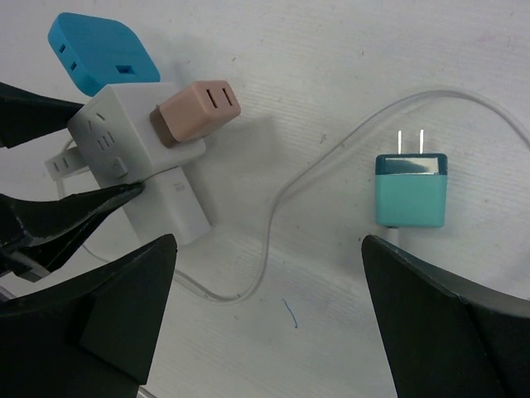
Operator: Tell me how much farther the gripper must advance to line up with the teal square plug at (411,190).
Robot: 1.9in.
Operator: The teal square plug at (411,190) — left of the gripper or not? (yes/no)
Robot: no
